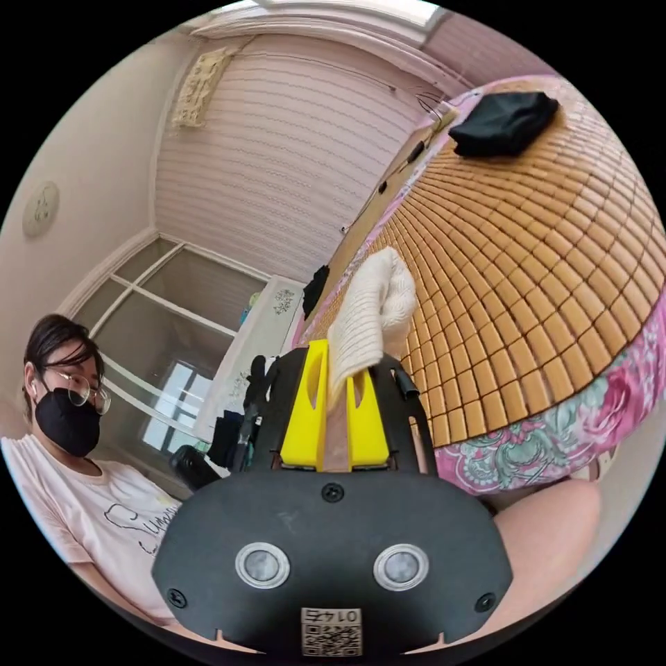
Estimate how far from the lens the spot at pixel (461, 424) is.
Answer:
roughly 20.6 cm
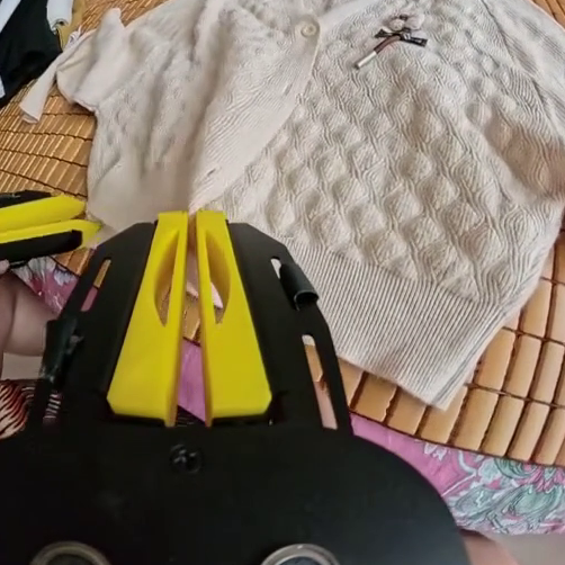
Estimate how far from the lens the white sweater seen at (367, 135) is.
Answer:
roughly 26.3 cm
